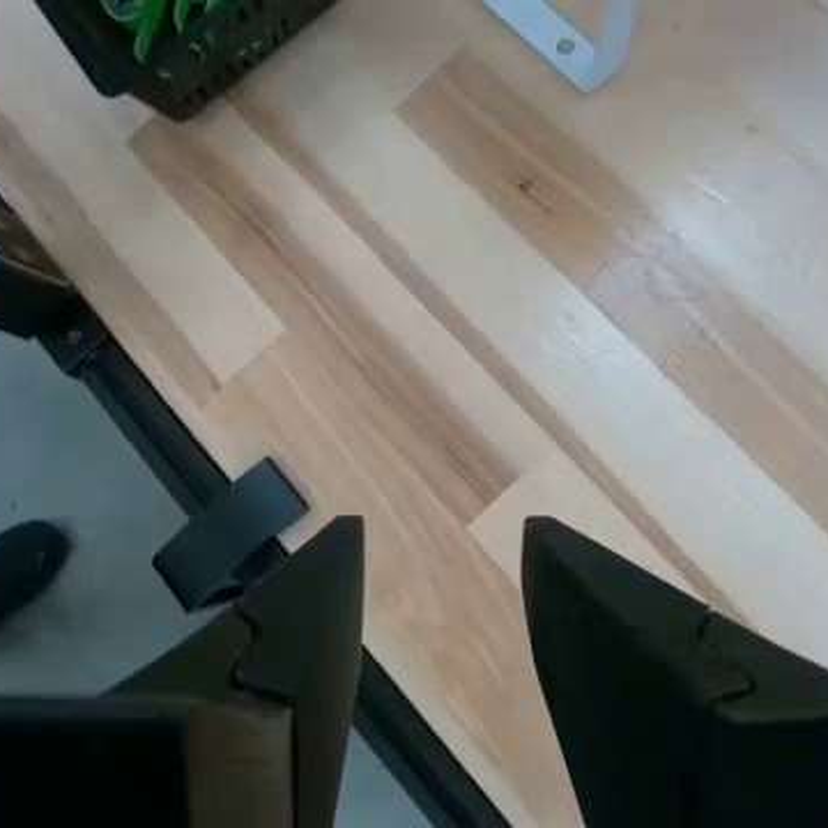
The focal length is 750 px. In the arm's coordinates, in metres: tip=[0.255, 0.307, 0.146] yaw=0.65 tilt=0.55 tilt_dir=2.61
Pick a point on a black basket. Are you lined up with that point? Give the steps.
Black basket: at (205, 56)
Where the gripper would land: (504, 533)
Offset right in the picture: about -0.102 m
Offset up in the picture: about 0.173 m
Picture right, in the arm's axes = (cos(yaw), sin(yaw)) = (cos(0.65), sin(0.65)) = (0.796, 0.605)
Picture up, in the arm's axes = (-sin(yaw), cos(yaw)) = (-0.605, 0.796)
Move = offset right * picture right + offset up * picture up = -0.102 * (0.796, 0.605) + 0.173 * (-0.605, 0.796) = (-0.186, 0.076) m
Goal = tip + move = (0.255, 0.307) + (-0.186, 0.076) = (0.069, 0.383) m
Length of the move = sqrt((-0.186)^2 + 0.076^2) = 0.201 m
Lined up (within 0.02 m)? 0.201 >= 0.02, so no
